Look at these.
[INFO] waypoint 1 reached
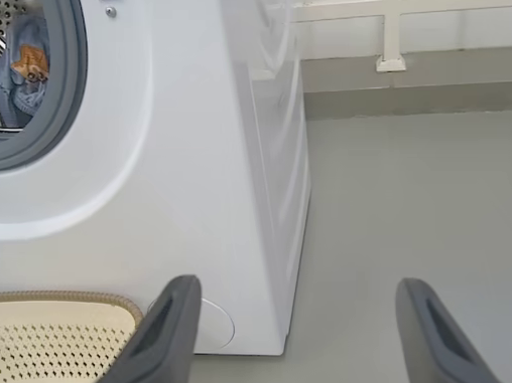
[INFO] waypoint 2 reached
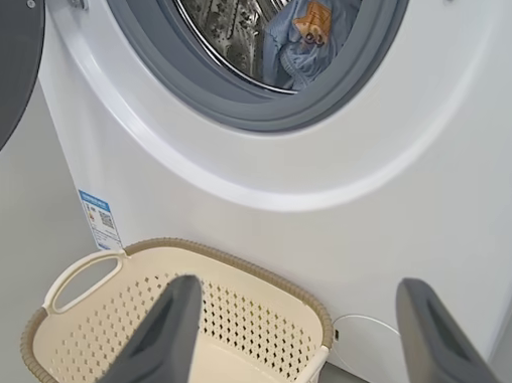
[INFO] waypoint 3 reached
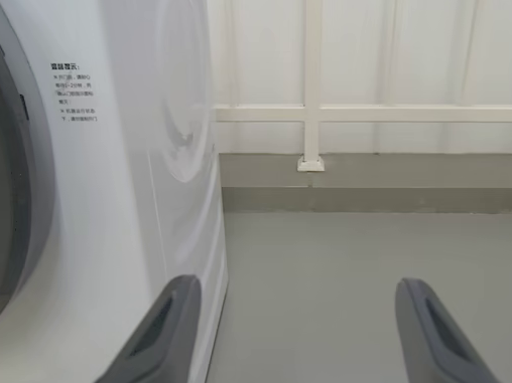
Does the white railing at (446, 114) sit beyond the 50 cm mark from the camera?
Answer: yes
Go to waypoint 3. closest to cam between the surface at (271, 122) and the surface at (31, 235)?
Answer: the surface at (31, 235)
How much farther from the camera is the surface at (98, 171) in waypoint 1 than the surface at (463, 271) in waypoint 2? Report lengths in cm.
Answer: 11.6 cm
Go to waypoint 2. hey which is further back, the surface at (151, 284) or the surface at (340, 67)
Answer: the surface at (151, 284)
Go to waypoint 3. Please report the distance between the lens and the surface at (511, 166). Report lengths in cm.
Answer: 131.8 cm
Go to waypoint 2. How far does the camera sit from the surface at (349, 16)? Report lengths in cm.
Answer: 52.2 cm
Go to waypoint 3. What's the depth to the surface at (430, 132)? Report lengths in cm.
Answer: 137.7 cm
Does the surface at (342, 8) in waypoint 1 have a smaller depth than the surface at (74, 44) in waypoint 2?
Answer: no
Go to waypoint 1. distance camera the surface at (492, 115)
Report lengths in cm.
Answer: 114.1 cm
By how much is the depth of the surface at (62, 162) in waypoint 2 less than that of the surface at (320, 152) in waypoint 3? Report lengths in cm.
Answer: 32.8 cm
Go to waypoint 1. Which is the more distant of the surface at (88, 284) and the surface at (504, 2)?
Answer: the surface at (504, 2)
